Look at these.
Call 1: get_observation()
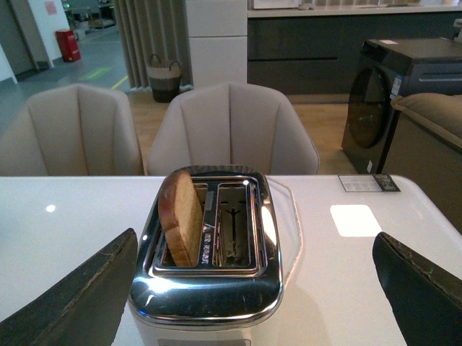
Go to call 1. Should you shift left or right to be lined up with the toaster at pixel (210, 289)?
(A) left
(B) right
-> A
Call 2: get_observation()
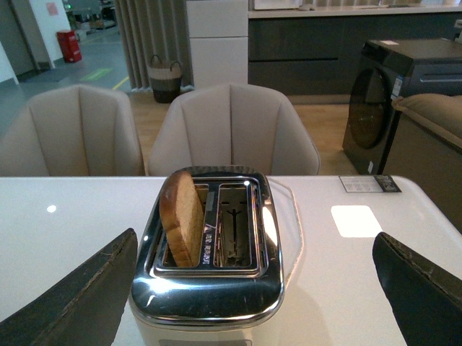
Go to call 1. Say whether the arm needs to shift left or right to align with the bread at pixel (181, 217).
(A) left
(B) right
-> A
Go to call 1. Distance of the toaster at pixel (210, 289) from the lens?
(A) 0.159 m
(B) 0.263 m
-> B
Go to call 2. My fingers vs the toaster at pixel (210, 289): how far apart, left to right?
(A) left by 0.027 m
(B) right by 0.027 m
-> A
